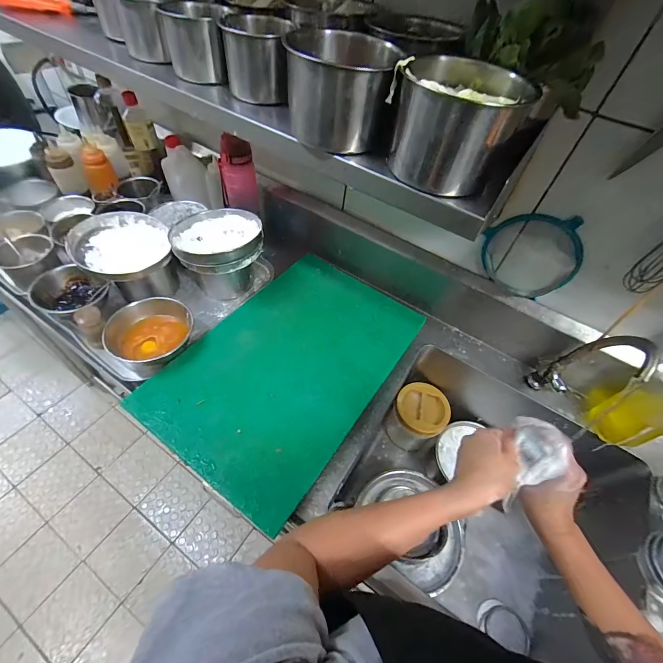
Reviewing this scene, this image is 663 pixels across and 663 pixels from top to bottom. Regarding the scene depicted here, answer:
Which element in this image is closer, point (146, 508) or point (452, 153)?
point (452, 153)

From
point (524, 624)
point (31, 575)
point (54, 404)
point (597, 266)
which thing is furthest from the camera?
point (54, 404)

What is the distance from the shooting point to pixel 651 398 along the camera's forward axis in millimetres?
654

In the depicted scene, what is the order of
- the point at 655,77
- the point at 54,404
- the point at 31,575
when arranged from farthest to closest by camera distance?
the point at 54,404
the point at 31,575
the point at 655,77

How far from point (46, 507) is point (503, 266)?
1675 millimetres

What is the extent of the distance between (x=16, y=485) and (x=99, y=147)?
1.252 metres

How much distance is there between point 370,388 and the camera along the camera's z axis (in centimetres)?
72.2

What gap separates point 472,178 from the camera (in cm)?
42.6

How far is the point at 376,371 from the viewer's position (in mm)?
749

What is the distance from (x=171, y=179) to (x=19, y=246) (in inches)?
15.33

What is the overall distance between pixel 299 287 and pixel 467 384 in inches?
19.42

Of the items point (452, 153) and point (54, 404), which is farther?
point (54, 404)

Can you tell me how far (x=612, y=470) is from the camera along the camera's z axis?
741 millimetres

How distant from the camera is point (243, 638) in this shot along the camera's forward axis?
0.603 ft

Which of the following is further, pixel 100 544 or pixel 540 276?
pixel 100 544

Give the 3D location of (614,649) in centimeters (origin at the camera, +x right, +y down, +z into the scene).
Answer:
(28.5, 32.0, 34.5)

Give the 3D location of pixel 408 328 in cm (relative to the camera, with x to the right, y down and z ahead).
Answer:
(18.7, -0.8, 82.2)

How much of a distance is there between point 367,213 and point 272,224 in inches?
10.90

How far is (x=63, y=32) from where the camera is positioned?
2.437 ft

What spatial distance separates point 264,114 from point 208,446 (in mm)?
578

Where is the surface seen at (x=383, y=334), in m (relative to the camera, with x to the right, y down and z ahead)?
(0.123, 0.007, 0.808)

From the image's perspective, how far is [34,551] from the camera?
3.772 ft

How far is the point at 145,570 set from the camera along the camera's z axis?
3.734 ft
